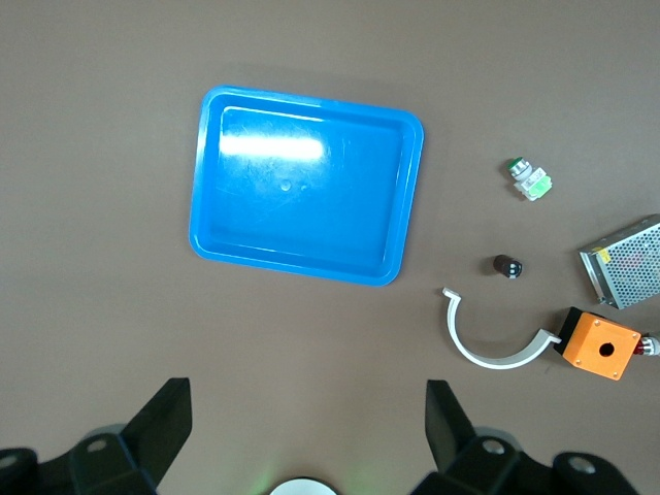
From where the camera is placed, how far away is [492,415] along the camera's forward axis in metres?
0.665

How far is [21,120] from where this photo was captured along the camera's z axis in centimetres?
62.8

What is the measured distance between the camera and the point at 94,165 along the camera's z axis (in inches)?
24.96

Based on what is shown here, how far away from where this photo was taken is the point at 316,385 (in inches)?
26.50

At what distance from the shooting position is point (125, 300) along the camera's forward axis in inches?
26.28

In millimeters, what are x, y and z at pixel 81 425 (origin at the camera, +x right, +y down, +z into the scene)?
(-450, 311, 710)

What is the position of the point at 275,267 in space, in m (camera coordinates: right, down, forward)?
(-0.089, 0.024, 0.620)

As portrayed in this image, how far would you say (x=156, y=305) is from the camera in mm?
666

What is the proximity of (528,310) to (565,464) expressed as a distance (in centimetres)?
59.9

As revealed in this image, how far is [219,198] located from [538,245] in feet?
1.662

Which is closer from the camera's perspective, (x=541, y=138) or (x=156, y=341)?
(x=541, y=138)

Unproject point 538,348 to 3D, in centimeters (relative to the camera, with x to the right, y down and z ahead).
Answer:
(32.0, 15.0, 61.9)

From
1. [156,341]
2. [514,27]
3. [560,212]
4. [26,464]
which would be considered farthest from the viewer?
[156,341]

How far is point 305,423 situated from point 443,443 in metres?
0.612

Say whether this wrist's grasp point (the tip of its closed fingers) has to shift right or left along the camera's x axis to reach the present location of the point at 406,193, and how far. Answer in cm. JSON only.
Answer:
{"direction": "right", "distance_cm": 11.9}

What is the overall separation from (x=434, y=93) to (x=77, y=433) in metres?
0.839

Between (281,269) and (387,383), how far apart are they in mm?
261

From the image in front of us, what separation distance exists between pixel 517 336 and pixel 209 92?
608mm

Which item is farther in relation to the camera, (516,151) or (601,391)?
(601,391)

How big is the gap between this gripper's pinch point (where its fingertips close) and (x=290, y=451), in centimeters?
60.7

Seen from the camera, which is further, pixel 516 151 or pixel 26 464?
pixel 516 151

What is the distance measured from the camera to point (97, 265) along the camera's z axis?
66.0 centimetres

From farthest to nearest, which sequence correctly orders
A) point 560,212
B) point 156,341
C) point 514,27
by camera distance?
point 156,341, point 560,212, point 514,27

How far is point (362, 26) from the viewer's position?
58.1 cm

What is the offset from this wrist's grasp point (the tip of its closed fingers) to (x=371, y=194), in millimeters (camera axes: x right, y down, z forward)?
(70, -151, 455)

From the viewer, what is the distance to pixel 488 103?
0.589 m

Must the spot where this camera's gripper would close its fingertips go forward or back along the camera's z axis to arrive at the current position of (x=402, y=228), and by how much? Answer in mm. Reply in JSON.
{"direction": "forward", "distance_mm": 437}
